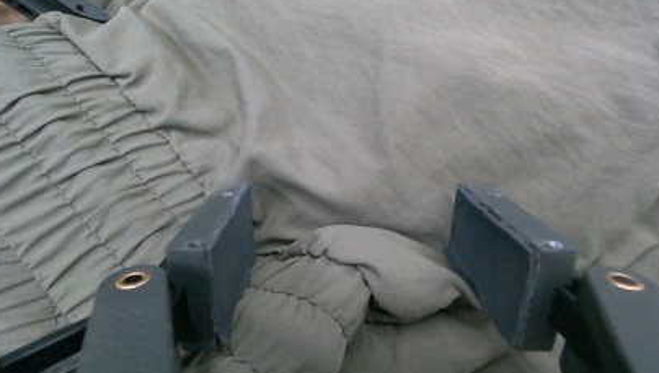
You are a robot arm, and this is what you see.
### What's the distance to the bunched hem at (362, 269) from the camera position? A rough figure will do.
10 centimetres

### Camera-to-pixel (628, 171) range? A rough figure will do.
11 centimetres

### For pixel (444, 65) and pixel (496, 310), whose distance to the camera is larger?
Pixel (444, 65)

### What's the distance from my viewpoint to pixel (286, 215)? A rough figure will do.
12 centimetres

